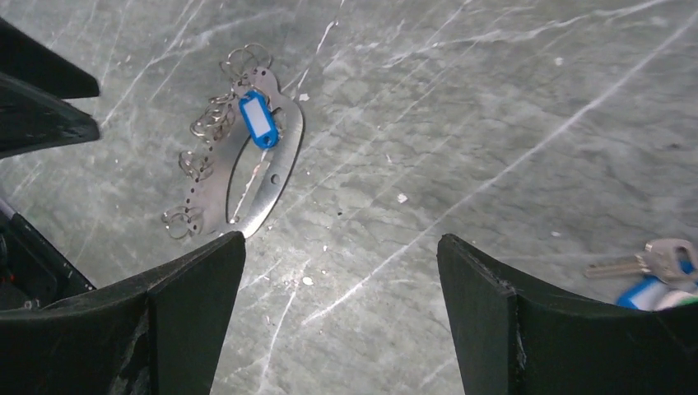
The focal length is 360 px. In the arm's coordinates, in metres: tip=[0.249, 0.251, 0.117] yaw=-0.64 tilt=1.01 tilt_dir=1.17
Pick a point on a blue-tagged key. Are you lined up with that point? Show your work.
Blue-tagged key: at (262, 129)
Spot straight below the gripper: (402, 237)
Offset right in the picture ~ -0.109 m
Offset up in the picture ~ 0.085 m
Picture right, in the arm's axes = (cos(yaw), sin(yaw)) = (cos(-0.64), sin(-0.64)) = (0.802, -0.597)
Picture up, in the arm's axes = (-sin(yaw), cos(yaw)) = (0.597, 0.802)
Move = offset right * picture right + offset up * picture up = -0.109 * (0.802, -0.597) + 0.085 * (0.597, 0.802) = (-0.037, 0.133) m
Goal = tip + move = (0.249, 0.251) + (-0.037, 0.133) = (0.212, 0.384) m
Length of the move = sqrt((-0.037)**2 + 0.133**2) = 0.138 m
Lined up (within 0.02 m)? 0.138 >= 0.02, so no
